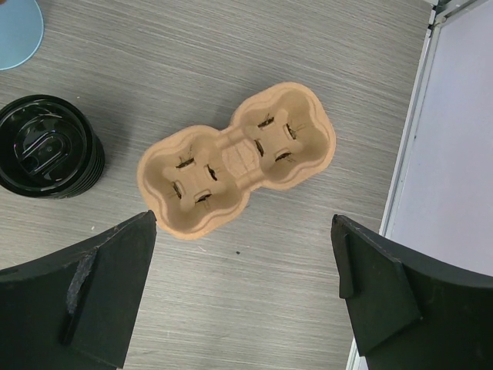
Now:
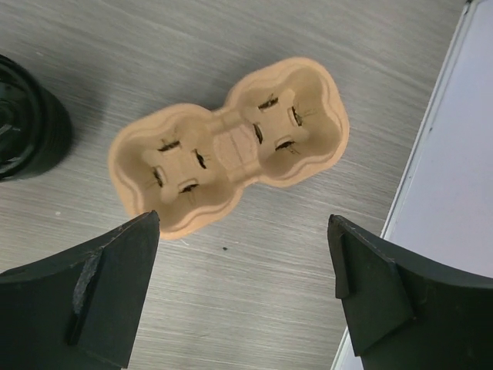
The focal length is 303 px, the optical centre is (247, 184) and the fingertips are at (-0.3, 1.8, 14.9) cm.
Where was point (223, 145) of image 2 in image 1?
[230, 157]
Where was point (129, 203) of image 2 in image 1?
[155, 209]
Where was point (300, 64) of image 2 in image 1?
[288, 87]
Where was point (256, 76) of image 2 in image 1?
[253, 100]
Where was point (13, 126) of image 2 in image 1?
[64, 153]
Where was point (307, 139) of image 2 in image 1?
[302, 150]
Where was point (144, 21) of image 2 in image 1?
[160, 64]
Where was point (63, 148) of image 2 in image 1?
[99, 171]
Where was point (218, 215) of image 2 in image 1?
[229, 217]
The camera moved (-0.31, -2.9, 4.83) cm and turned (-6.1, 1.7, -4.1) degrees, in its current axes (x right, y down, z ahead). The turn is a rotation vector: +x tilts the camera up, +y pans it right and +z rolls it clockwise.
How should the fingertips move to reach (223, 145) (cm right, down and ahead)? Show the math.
In image 1: (230, 157)
Lens distortion: small
Without the rotation = (230, 157) rotated by (6.1, -1.7, 4.1) degrees = (224, 122)
Shift in y = 122 - 145 = -23 px
Pixels from centre = 122 - 184 = -62 px
Depth = (focal length × move down - pixels from centre × move ahead) / shift = (303 × (-2.9) - (-62) × 4.83) / (-23) = (-878.7 - (-299.46)) / (-23) = -579.24 / (-23) = 25.2 cm
Right of the camera = (x - centre x) × depth / focal length = (223 - 247) × 25.2 / 303 = -2.0 cm
Down from the camera = (y - centre y) × depth / focal length = (145 - 184) × 25.2 / 303 = -3.2 cm
From the fingertips = (right, down, depth) - fingertips = (-2.0, -3.2, 25.2) - (-0.3, 1.8, 14.9) = (-1.7, -5.0, 10.3) cm
Between the fingers? no
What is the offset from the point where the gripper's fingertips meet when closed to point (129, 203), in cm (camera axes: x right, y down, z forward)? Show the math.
In image 1: (155, 209)
Lens distortion: small
Without the rotation = (155, 209) rotated by (6.1, -1.7, 4.1) degrees = (145, 170)
Shift in y = 170 - 203 = -33 px
Pixels from centre = 170 - 184 = -14 px
Depth = (focal length × move down - pixels from centre × move ahead) / shift = (303 × (-2.9) - (-14) × 4.83) / (-33) = (-878.7 - (-67.62)) / (-33) = -811.08 / (-33) = 24.6 cm
Right of the camera = (x - centre x) × depth / focal length = (129 - 247) × 24.6 / 303 = -9.6 cm
Down from the camera = (y - centre y) × depth / focal length = (203 - 184) × 24.6 / 303 = 1.5 cm
From the fingertips = (right, down, depth) - fingertips = (-9.6, 1.5, 24.6) - (-0.3, 1.8, 14.9) = (-9.3, -0.3, 9.7) cm
Between the fingers? no
